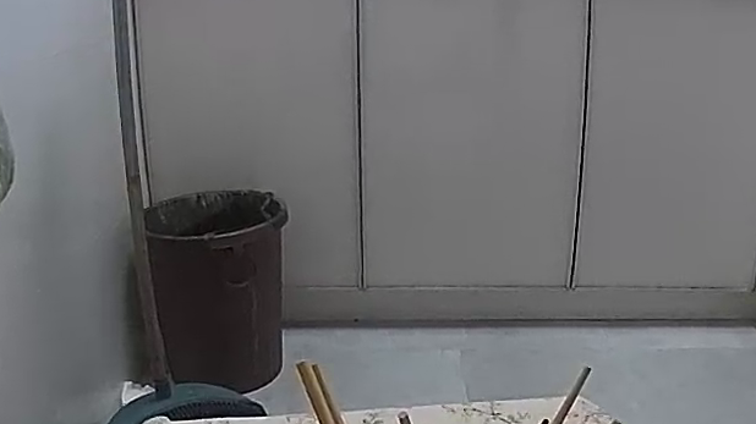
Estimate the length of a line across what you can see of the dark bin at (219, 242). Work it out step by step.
Physical span ≈ 21.0 cm
Opposite edges: (154, 291), (280, 291)
Span in the image = 280 - 154 = 126 px
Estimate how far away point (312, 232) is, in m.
1.417
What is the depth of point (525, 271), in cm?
145.8
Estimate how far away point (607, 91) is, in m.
1.292
